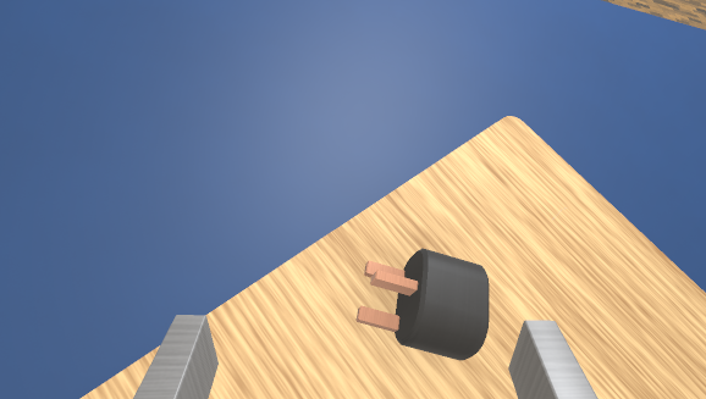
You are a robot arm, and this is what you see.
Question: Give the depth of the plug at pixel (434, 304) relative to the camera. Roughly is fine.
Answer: About 18 centimeters

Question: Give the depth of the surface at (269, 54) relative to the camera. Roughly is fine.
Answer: About 27 centimeters

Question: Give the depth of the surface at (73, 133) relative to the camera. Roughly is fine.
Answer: About 21 centimeters

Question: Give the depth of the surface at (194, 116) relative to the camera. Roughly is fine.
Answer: About 23 centimeters

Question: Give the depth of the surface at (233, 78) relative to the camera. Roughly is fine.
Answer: About 25 centimeters

